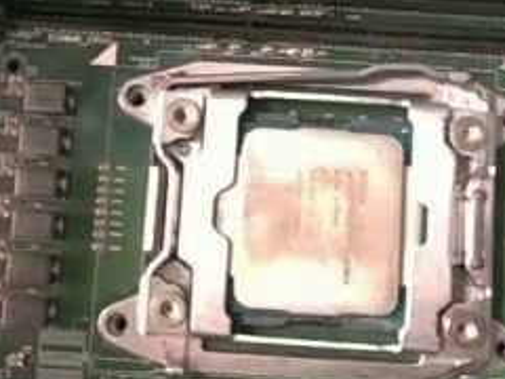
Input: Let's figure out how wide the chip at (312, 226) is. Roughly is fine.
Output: A gripper closing on the chip at (312, 226) needs an opening of about 4 cm.
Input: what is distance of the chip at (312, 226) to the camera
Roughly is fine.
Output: From the lens, the chip at (312, 226) is about 20 cm away.
